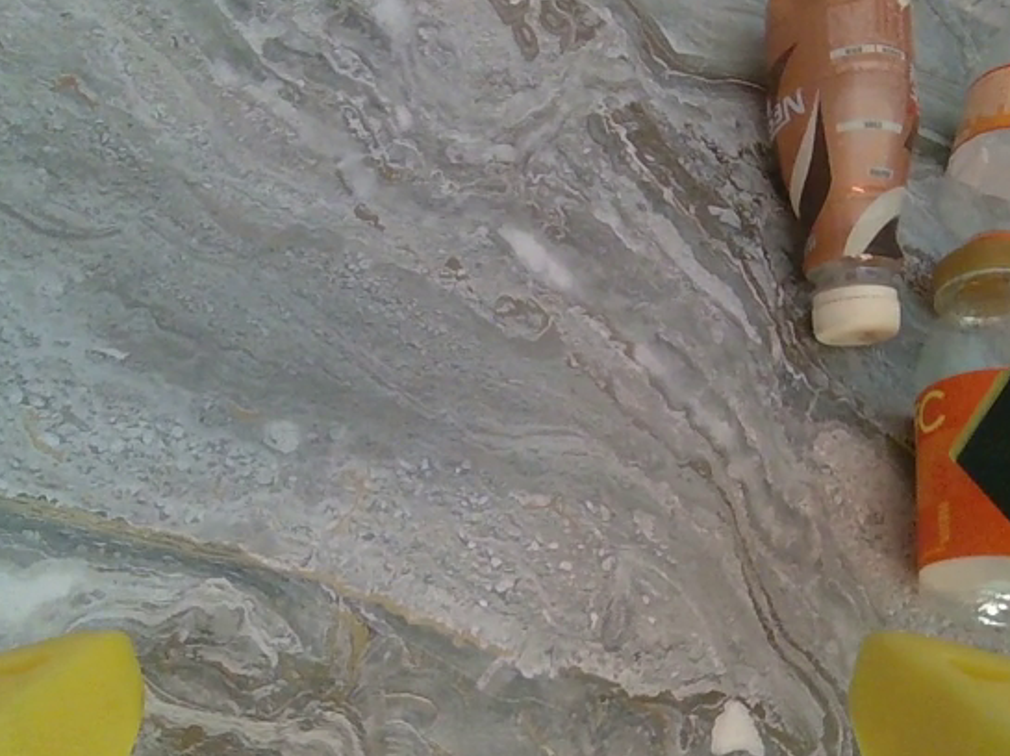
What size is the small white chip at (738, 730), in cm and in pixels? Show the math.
Actual span ≈ 1.6 cm
Edges: (737, 751), (741, 701)
Span in the image = √((741 − 737)² + (751 − 701)²) = 50 px
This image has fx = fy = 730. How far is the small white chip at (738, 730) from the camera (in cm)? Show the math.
Distance = focal length × actual span / span in the image = 730 × 1.6 / 50 = 23.4 cm
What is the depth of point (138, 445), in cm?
20.2
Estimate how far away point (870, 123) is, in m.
0.285
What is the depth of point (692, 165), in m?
0.312
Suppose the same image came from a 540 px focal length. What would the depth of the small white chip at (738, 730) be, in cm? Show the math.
Distance = focal length × actual span / span in the image = 540 × 1.6 / 50 = 17.3 cm
